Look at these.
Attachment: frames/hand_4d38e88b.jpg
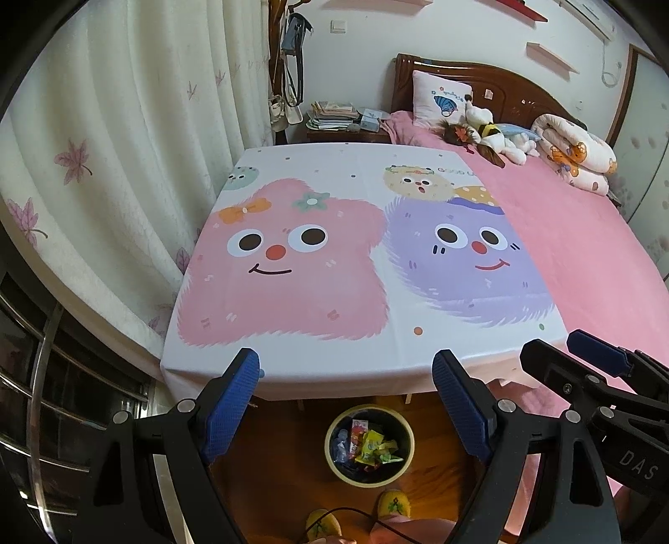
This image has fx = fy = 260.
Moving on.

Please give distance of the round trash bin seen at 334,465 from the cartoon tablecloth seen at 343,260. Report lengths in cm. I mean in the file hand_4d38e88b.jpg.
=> 57.3 cm.
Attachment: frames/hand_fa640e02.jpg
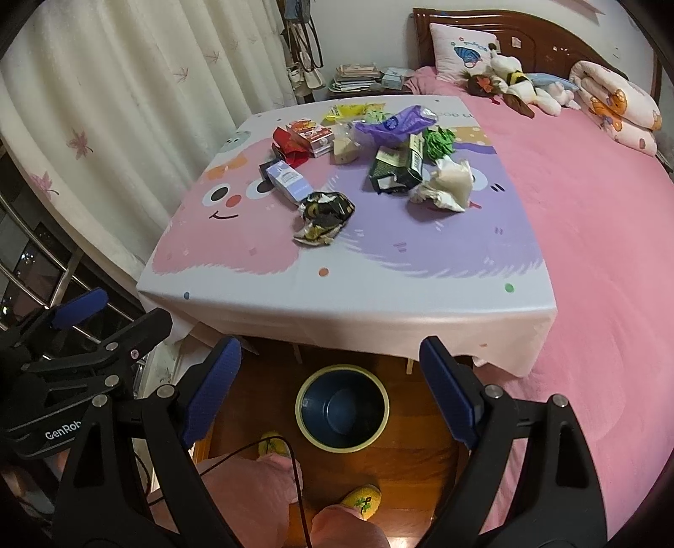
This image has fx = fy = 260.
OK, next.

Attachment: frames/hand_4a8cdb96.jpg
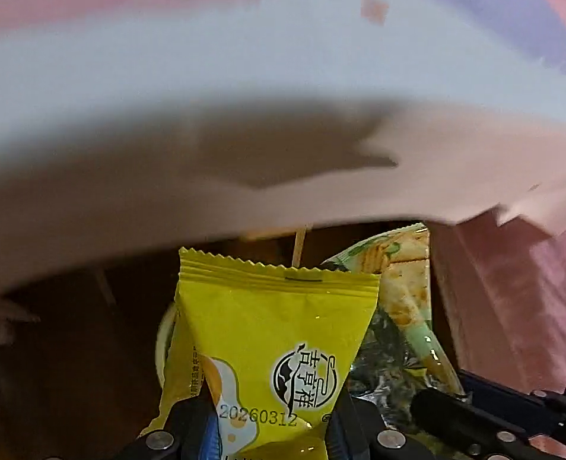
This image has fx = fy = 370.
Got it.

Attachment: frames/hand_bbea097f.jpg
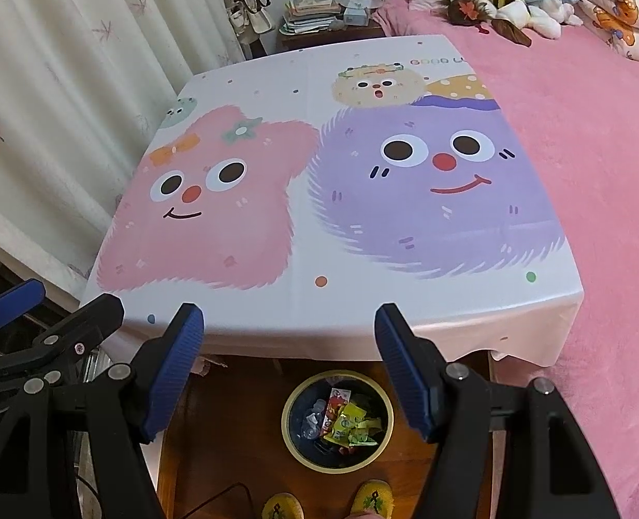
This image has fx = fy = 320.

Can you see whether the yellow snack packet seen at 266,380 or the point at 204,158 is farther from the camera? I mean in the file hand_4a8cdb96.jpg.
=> The point at 204,158.
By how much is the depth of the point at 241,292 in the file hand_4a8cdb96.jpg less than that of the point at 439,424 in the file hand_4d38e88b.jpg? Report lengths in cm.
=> 73.9 cm.
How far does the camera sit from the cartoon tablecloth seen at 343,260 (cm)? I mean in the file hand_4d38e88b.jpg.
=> 43.1 cm.
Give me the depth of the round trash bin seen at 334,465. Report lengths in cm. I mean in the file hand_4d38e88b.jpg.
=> 59.0 cm.
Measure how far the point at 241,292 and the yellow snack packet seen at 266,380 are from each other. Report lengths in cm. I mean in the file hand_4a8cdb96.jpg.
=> 2.3 cm.
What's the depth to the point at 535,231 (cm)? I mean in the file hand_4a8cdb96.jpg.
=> 37.3 cm.
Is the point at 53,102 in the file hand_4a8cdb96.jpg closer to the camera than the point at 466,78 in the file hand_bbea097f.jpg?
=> Yes.
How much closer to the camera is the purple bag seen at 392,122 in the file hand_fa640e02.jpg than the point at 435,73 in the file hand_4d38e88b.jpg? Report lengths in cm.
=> 73.0 cm.
